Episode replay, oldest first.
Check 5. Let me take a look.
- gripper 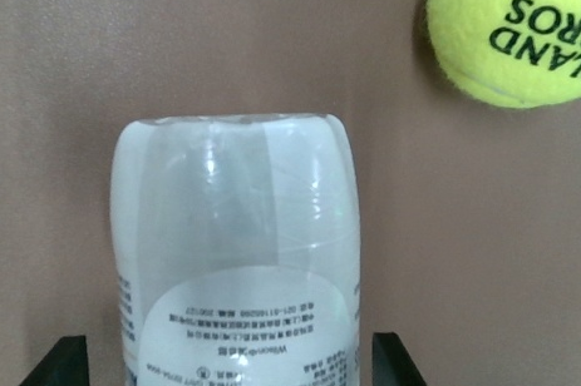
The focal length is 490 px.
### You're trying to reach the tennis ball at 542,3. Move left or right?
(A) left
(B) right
(B)

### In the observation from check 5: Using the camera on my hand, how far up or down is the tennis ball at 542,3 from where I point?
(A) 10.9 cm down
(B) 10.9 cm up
(B)

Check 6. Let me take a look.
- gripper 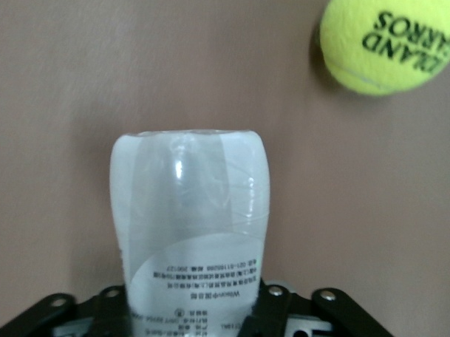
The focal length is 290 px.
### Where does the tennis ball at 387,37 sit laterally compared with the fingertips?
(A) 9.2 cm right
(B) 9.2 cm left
(A)

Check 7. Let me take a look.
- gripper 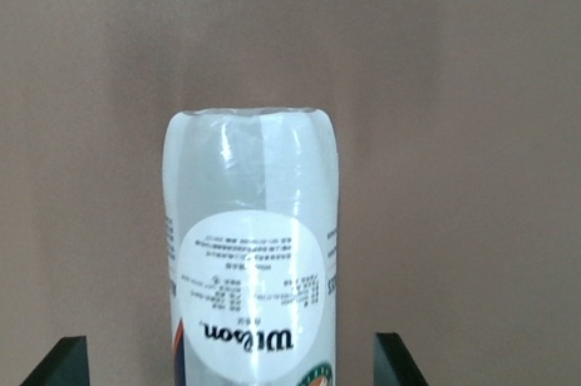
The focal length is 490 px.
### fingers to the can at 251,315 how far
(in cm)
1.7 cm

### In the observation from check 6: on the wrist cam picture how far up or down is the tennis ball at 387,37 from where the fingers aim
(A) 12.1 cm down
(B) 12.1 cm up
(B)

